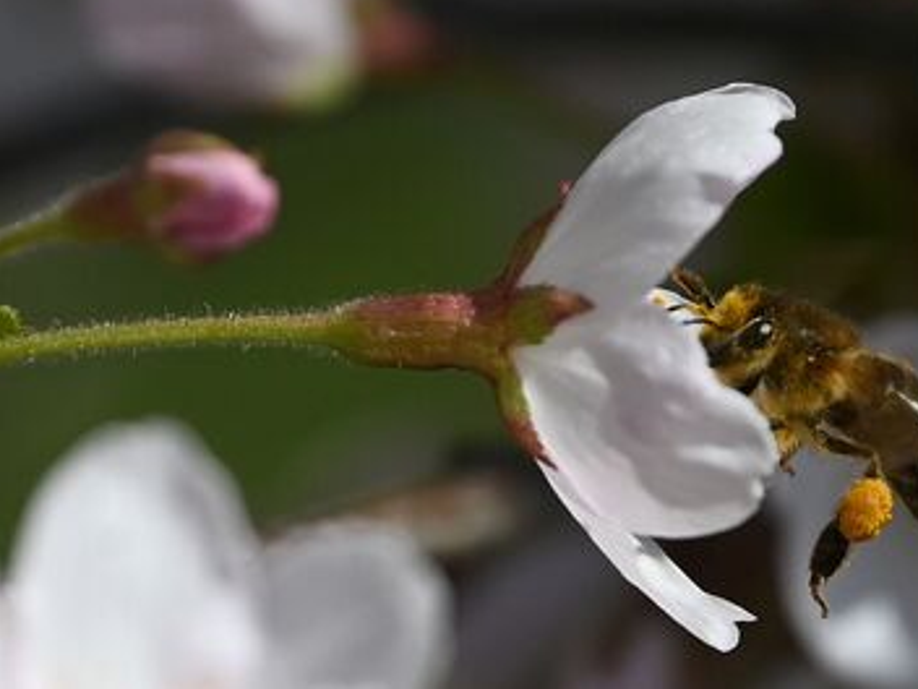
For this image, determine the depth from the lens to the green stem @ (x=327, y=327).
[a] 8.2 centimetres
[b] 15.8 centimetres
b
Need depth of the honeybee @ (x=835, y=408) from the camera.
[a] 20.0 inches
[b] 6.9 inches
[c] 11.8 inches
b
